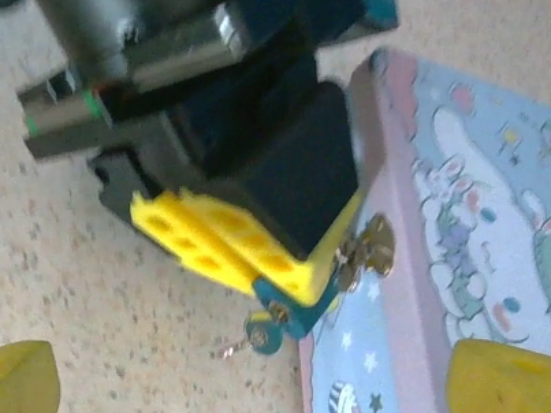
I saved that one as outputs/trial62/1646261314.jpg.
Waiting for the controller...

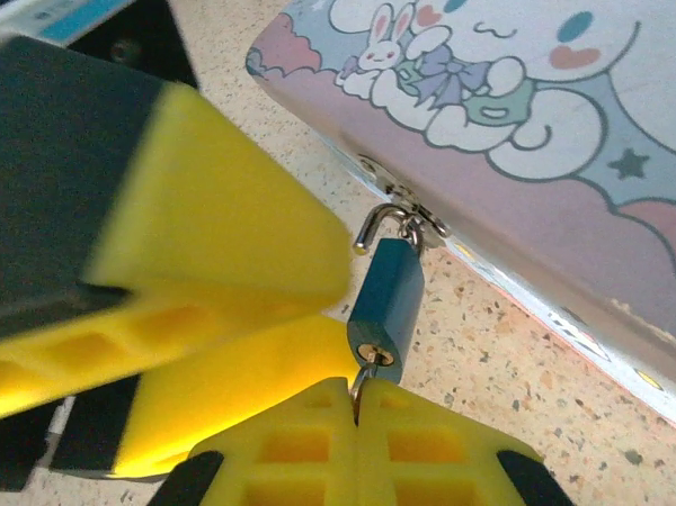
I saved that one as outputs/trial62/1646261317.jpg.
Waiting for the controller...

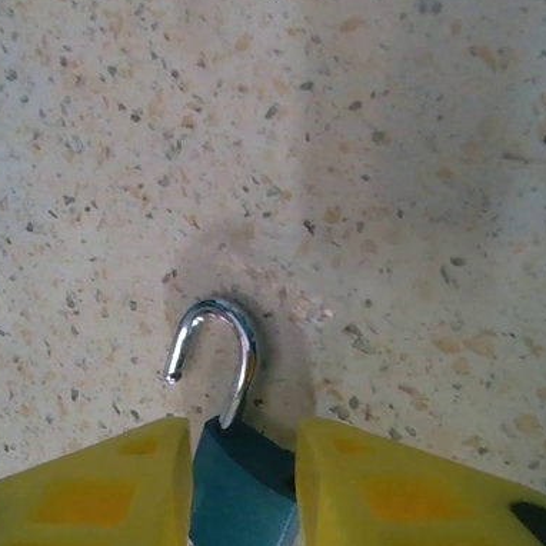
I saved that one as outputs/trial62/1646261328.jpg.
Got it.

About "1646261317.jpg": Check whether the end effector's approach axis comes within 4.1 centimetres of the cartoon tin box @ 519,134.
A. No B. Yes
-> A
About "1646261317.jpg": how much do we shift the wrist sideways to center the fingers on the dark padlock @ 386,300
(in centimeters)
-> 0.6 centimetres to the right
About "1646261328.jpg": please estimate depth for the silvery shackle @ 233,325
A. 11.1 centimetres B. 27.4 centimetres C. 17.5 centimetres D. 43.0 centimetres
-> A
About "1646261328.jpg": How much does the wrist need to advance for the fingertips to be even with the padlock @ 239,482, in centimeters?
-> 0.6 centimetres
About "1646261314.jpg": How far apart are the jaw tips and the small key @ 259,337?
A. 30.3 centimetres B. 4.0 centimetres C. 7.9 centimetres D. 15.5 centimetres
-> C
